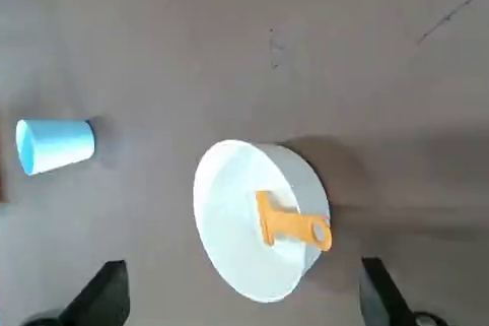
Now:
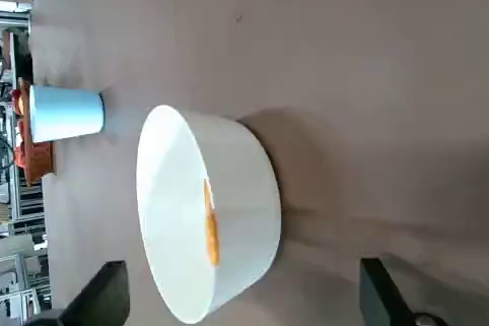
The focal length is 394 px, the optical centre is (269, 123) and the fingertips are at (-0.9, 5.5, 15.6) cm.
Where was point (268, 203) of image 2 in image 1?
[323, 203]
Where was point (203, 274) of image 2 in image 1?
[270, 257]
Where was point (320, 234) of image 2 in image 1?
[363, 220]
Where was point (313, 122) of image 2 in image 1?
[352, 144]
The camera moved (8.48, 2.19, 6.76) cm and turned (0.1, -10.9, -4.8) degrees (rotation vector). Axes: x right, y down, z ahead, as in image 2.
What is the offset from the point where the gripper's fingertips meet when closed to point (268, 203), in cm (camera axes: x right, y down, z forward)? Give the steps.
In image 1: (323, 203)
Lens distortion: small
Without the rotation = (323, 203) rotated by (-0.1, 10.9, 4.8) degrees = (395, 215)
Parallax in x = 395 - 268 = 127 px
Pixels from centre = 395 - 269 = 126 px
Depth = (focal length × move right - pixels from centre × move ahead) / parallax = (394 × 8.48 - 126 × 6.76) / 127 = (3341.12 - 851.76) / 127 = 2489.36 / 127 = 19.6 cm
Right of the camera = (x - centre x) × depth / focal length = (268 - 269) × 19.6 / 394 = 0.0 cm
Down from the camera = (y - centre y) × depth / focal length = (203 - 123) × 19.6 / 394 = 4.0 cm
From the fingertips = (right, down, depth) - fingertips = (0.0, 4.0, 19.6) - (-0.9, 5.5, 15.6) = (0.9, -1.5, 4.0) cm
Between the fingers? no
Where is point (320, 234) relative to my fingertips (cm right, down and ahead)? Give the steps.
In image 1: (363, 220)
Lens distortion: small
Without the rotation = (363, 220) rotated by (-0.1, 10.9, 4.8) degrees = (438, 238)
Parallax in x = 438 - 320 = 118 px
Pixels from centre = 438 - 269 = 169 px
Depth = (focal length × move right - pixels from centre × move ahead) / parallax = (394 × 8.48 - 169 × 6.76) / 118 = (3341.12 - 1142.44) / 118 = 2198.68 / 118 = 18.6 cm
Right of the camera = (x - centre x) × depth / focal length = (320 - 269) × 18.6 / 394 = 2.4 cm
Down from the camera = (y - centre y) × depth / focal length = (234 - 123) × 18.6 / 394 = 5.2 cm
From the fingertips = (right, down, depth) - fingertips = (2.4, 5.2, 18.6) - (-0.9, 5.5, 15.6) = (3.3, -0.3, 3.0) cm
Between the fingers? no
